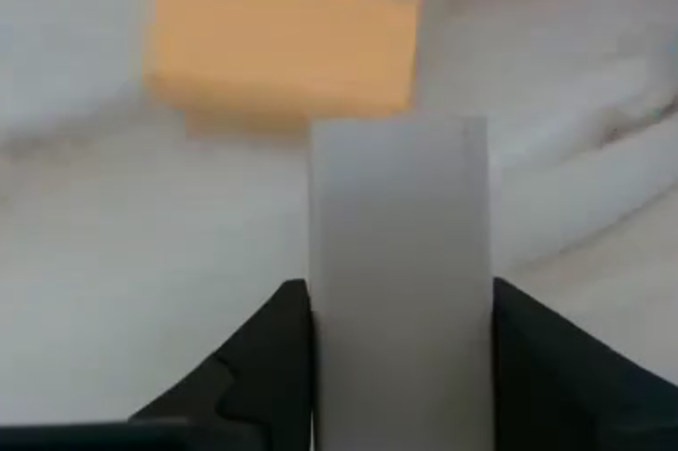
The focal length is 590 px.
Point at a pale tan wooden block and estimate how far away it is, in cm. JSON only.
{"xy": [281, 42], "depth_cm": 13.1}
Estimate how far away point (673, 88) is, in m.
0.162
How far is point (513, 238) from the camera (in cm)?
15.7
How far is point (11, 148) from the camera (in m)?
0.159
